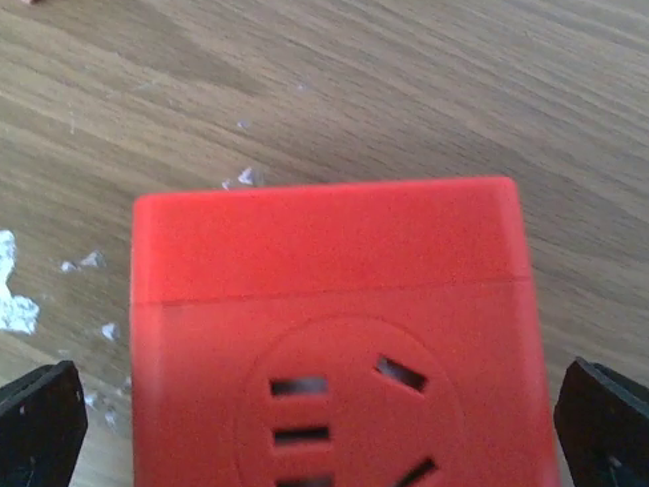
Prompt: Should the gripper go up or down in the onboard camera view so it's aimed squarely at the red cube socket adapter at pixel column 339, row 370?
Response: up

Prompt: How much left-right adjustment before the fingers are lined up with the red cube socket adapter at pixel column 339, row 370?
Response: right by 0.1 in

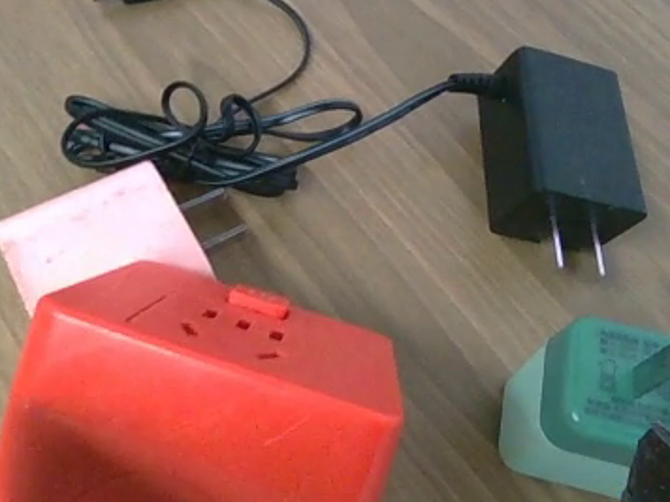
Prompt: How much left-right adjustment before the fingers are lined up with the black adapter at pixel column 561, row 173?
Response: right by 2.8 in

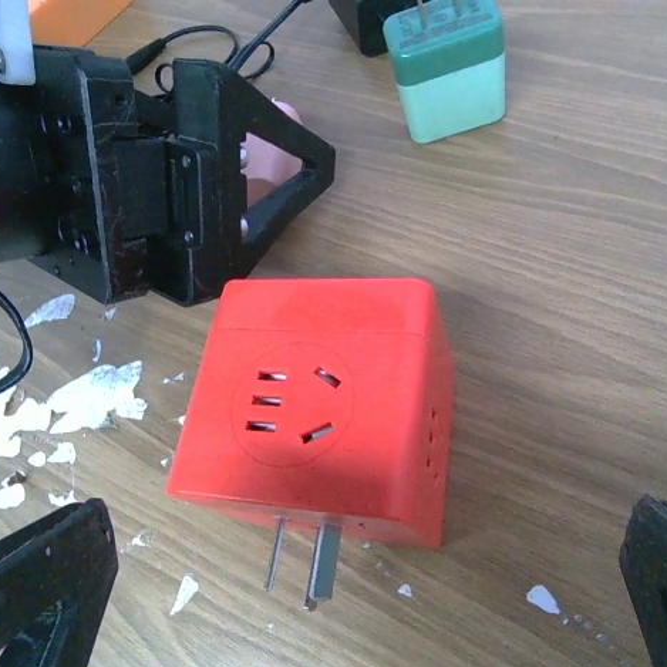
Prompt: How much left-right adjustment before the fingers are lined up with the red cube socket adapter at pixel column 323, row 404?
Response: left by 0.4 in

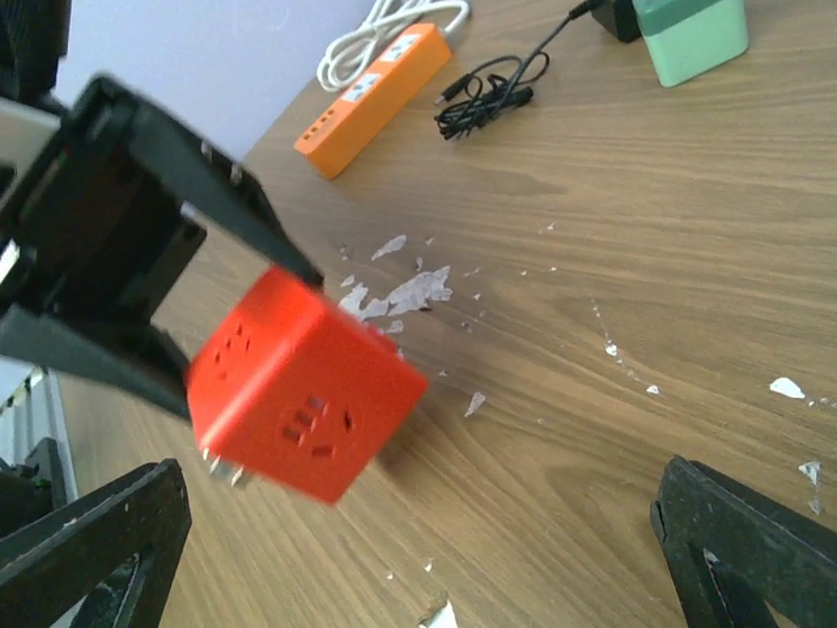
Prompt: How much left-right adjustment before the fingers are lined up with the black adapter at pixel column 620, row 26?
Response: right by 4.6 in

